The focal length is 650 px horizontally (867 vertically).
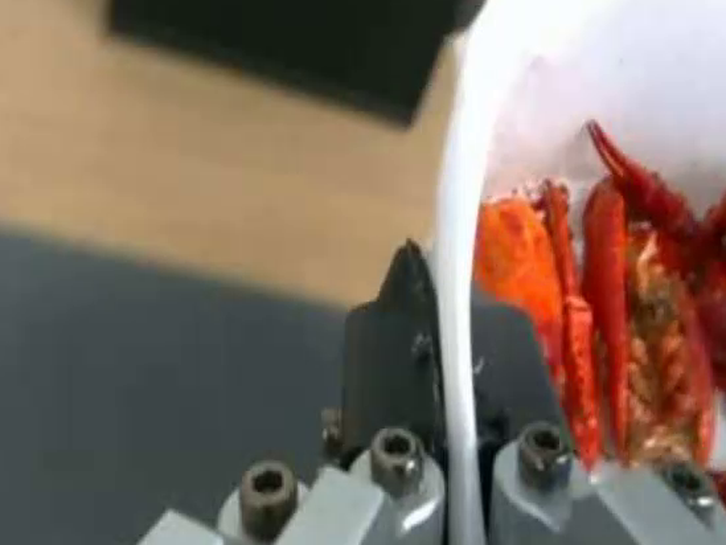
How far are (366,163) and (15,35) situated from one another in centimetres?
21.0

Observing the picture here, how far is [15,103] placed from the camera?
338 millimetres

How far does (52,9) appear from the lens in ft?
1.258

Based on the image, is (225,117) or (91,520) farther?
(225,117)

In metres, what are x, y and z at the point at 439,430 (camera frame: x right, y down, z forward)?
(0.013, 0.020, 0.107)

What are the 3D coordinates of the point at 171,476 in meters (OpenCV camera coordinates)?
(-0.080, 0.064, 0.268)

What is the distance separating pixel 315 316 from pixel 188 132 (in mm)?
114

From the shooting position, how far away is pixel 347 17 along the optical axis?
15.70 inches

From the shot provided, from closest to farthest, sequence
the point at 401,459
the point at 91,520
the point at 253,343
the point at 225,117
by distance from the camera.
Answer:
1. the point at 401,459
2. the point at 91,520
3. the point at 253,343
4. the point at 225,117

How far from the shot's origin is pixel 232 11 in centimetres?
39.0

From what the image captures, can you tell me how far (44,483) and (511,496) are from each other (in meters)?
0.215

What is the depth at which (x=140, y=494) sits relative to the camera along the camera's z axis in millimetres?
259

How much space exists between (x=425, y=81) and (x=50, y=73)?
8.93 inches

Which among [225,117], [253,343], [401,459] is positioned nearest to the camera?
[401,459]

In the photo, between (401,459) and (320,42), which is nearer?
(401,459)

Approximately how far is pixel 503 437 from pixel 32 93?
1.067 feet

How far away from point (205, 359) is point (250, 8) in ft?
0.569

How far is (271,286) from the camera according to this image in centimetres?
33.8

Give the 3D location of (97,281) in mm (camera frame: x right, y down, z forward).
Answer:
(-124, 3, 301)

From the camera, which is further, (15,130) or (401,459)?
(15,130)

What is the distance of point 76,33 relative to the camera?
38.0cm

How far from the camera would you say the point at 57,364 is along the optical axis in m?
0.274

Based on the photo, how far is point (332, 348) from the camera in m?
0.331
